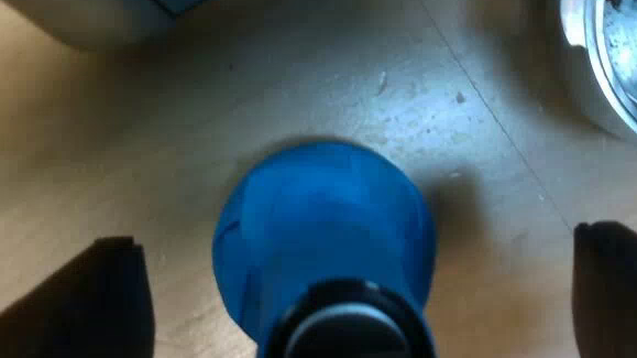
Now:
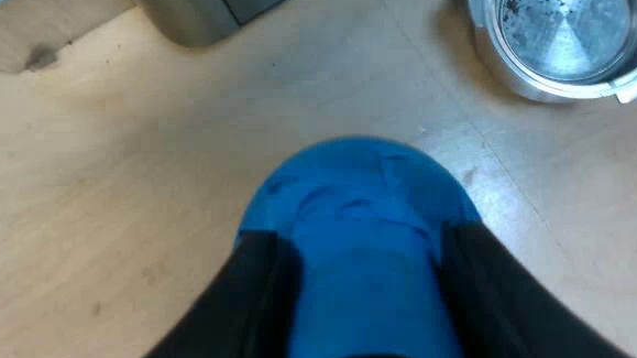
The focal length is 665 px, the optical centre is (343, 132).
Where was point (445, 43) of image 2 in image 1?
[492, 37]
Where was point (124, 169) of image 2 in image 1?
[0, 222]
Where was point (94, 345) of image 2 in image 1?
out of view
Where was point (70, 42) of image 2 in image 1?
out of view
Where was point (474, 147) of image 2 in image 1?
[525, 193]
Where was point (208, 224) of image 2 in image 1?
hidden
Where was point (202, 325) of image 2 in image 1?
on the gripper
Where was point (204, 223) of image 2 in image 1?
hidden
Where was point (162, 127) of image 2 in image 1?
[56, 158]
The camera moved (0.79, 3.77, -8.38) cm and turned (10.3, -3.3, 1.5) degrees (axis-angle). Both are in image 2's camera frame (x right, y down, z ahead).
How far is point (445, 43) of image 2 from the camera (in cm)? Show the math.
In image 1: (492, 37)
Lens distortion: small
Without the rotation = (492, 37) rotated by (-10.3, 3.3, -1.5) degrees = (530, 152)
Parallax in y = 152 - 43 = 109 px
Pixels from centre = 152 - 132 = 20 px
Depth = (focal length * move down - pixels from centre * move ahead) / parallax = (665 * 3.77 - 20 * (-8.38)) / 109 = (2507.05 - (-167.6)) / 109 = 2674.65 / 109 = 24.5 cm
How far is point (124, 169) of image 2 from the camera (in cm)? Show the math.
In image 1: (0, 222)
Lens distortion: small
Without the rotation = (0, 222) rotated by (-10.3, 3.3, -1.5) degrees = (38, 353)
Parallax in y = 353 - 169 = 184 px
Pixels from centre = 353 - 132 = 221 px
Depth = (focal length * move down - pixels from centre * move ahead) / parallax = (665 * 3.77 - 221 * (-8.38)) / 184 = (2507.05 - (-1851.98)) / 184 = 4359.03 / 184 = 23.7 cm
